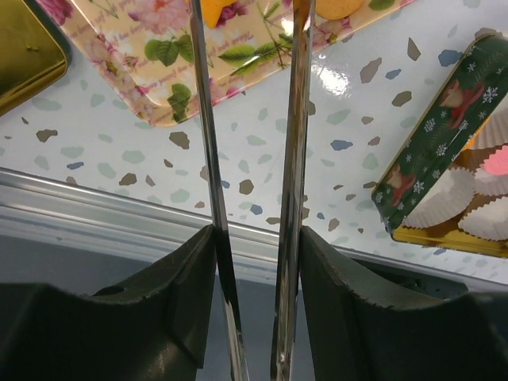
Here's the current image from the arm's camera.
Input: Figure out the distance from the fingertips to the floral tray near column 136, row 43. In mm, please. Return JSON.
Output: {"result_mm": 159}
